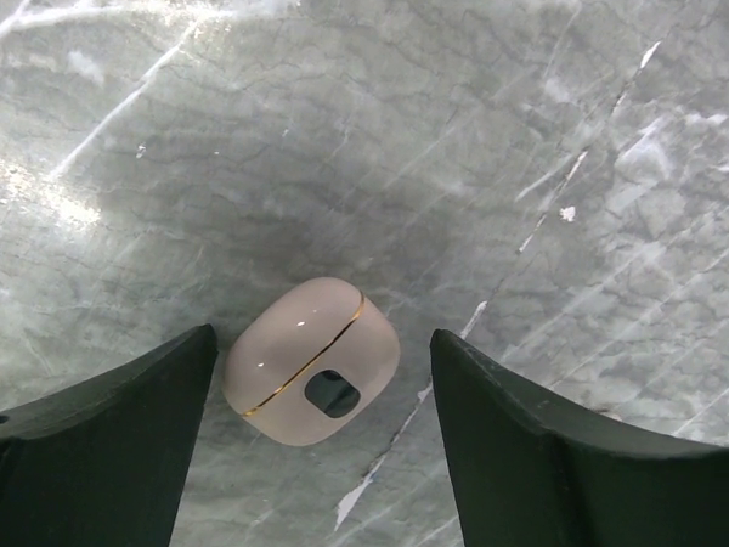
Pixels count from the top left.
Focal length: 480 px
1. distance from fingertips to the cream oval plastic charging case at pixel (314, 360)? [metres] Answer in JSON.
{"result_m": 0.012}
